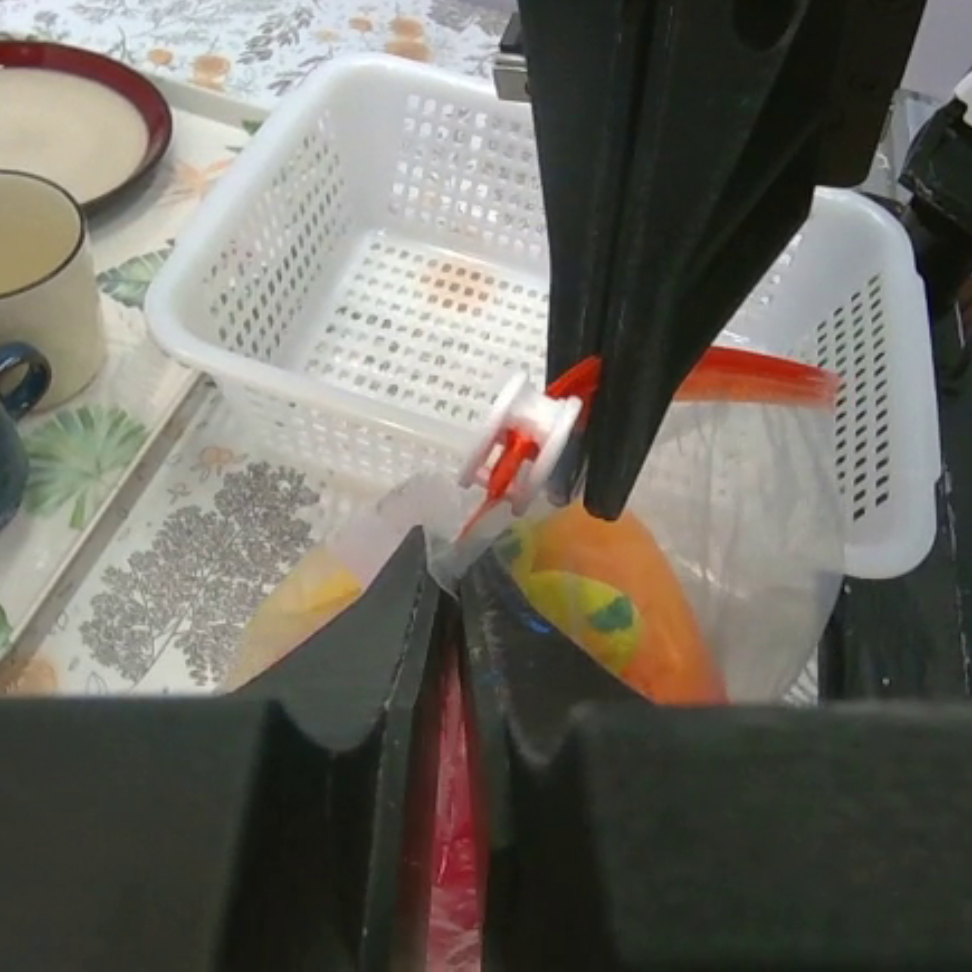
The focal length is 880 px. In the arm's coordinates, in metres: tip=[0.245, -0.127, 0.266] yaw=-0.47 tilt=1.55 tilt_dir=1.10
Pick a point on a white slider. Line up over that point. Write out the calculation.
White slider: at (517, 450)
Where the gripper would land: (450, 549)
Error right in the picture ≈ 0.008 m
Error up in the picture ≈ 0.006 m
Picture right, in the arm's axes = (cos(yaw), sin(yaw)) = (cos(-0.47), sin(-0.47)) = (0.892, -0.453)
Picture up, in the arm's axes = (-sin(yaw), cos(yaw)) = (0.453, 0.892)
Move = error right × picture right + error up × picture up = 0.008 × (0.892, -0.453) + 0.006 × (0.453, 0.892) = (0.010, 0.002) m
Goal = tip + move = (0.245, -0.127) + (0.010, 0.002) = (0.255, -0.125) m
Length of the move = √(0.010² + 0.002²) = 0.010 m
Lined up to begin with (within 0.02 m)? 0.010 < 0.02, so yes
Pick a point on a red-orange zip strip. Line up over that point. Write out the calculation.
Red-orange zip strip: at (745, 374)
Where the gripper would land: (450, 549)
Error right in the picture ≈ 0.067 m
Error up in the picture ≈ 0.055 m
Picture right, in the arm's axes = (cos(yaw), sin(yaw)) = (cos(-0.47), sin(-0.47)) = (0.892, -0.453)
Picture up, in the arm's axes = (-sin(yaw), cos(yaw)) = (0.453, 0.892)
Move = error right × picture right + error up × picture up = 0.067 × (0.892, -0.453) + 0.055 × (0.453, 0.892) = (0.085, 0.019) m
Goal = tip + move = (0.245, -0.127) + (0.085, 0.019) = (0.330, -0.108) m
Length of the move = √(0.085² + 0.019²) = 0.087 m
Lined up to begin with (within 0.02 m)? 0.087 ≥ 0.02, so no
